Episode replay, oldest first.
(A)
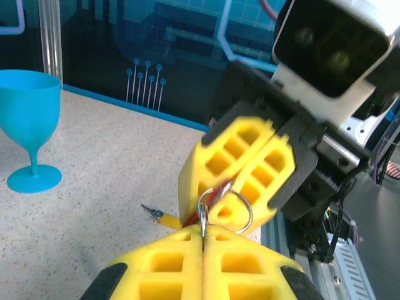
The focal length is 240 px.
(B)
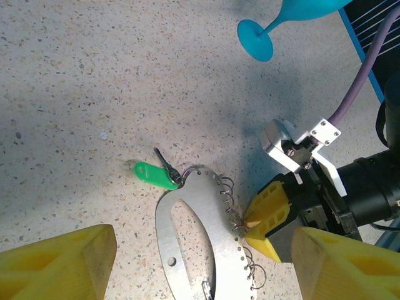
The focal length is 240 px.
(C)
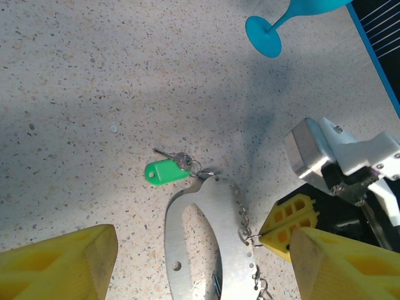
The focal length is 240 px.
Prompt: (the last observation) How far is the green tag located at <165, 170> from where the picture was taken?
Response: 23.6 cm.

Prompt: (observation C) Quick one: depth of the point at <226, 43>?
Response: 33.8 cm.

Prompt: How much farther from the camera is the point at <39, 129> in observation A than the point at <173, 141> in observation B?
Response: 7.2 cm.

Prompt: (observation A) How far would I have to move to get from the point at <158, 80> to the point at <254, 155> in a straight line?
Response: 67.2 cm.

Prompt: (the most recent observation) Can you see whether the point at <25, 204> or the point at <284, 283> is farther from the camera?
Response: The point at <284, 283>.

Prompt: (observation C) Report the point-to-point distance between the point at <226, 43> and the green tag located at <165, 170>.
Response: 20.8 cm.

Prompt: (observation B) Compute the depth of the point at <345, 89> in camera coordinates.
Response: 50.9 cm.

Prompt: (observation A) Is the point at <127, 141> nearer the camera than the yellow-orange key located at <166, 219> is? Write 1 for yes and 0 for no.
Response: 0

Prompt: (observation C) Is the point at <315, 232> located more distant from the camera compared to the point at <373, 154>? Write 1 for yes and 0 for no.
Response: 0

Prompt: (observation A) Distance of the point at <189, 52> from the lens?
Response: 68.5 cm.

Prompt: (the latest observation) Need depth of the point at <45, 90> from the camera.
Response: 20.6 cm.

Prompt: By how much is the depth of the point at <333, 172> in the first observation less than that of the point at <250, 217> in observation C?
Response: 12.7 cm.

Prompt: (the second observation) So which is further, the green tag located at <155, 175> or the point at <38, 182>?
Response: The green tag located at <155, 175>.

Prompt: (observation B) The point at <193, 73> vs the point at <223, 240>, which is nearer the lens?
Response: The point at <223, 240>.

